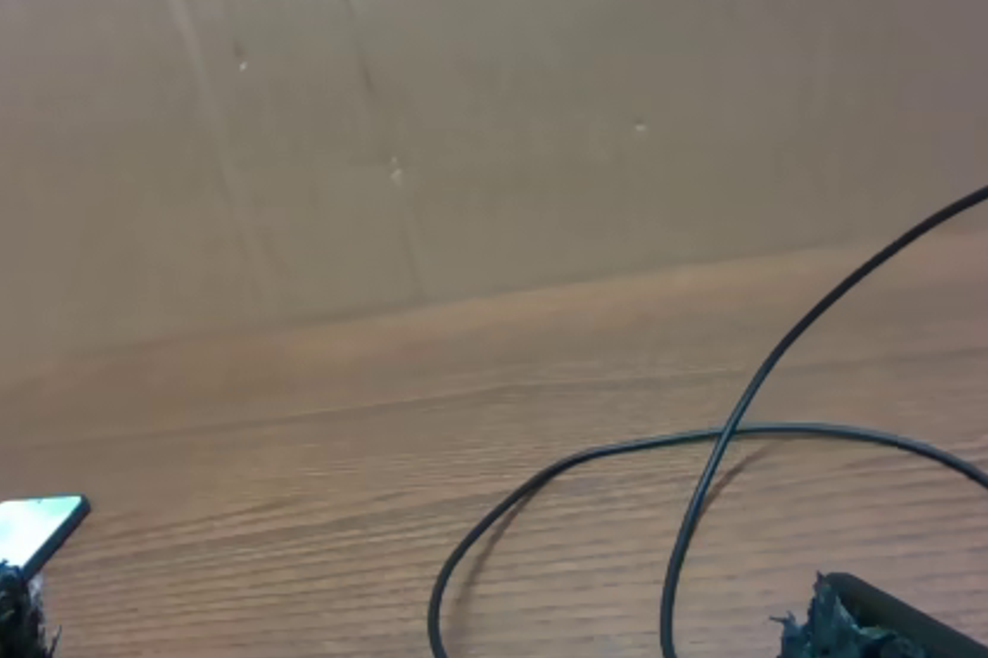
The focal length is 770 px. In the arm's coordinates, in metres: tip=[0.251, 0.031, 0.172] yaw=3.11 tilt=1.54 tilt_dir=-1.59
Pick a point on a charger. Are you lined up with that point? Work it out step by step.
Charger: pixel (725, 435)
Spot straight below the gripper: below the picture
Offset right in the picture ≈ 0.105 m
Offset up in the picture ≈ 0.251 m
Picture right, in the arm's axes = (cos(yaw), sin(yaw)) = (cos(3.11), sin(3.11)) = (-1.000, 0.032)
Picture up, in the arm's axes = (-sin(yaw), cos(yaw)) = (-0.032, -1.000)
Move = offset right × picture right + offset up × picture up = 0.105 × (-1.000, 0.032) + 0.251 × (-0.032, -1.000) = (-0.113, -0.248) m
New position = tip + move = (0.251, 0.031) + (-0.113, -0.248) = (0.138, -0.217) m
Distance to move = √((-0.113)² + (-0.248)²) = 0.273 m
Lined up (within 0.02 m)? 0.273 ≥ 0.02, so no
